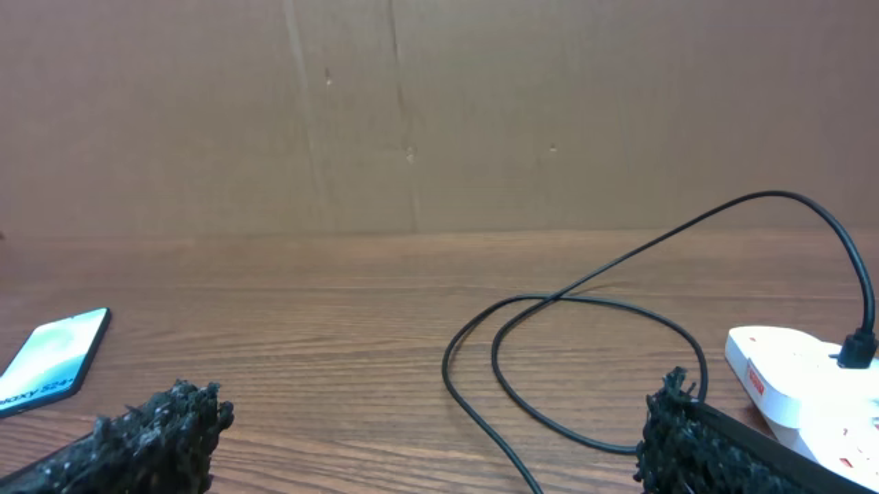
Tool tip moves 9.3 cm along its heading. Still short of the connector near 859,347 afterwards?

Yes.

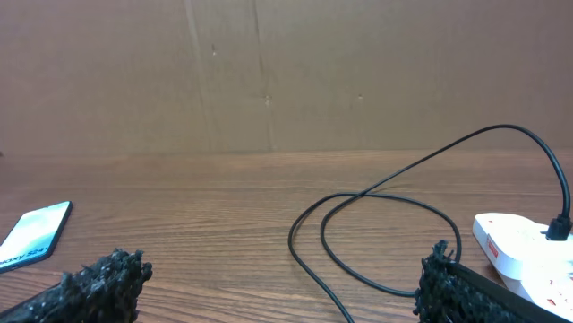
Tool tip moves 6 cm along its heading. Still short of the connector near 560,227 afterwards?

Yes.

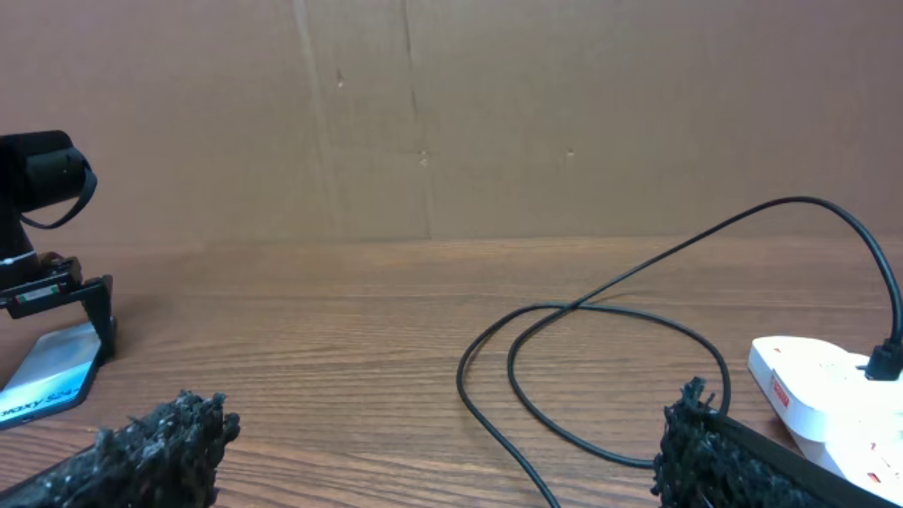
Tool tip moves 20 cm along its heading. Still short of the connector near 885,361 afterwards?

No.

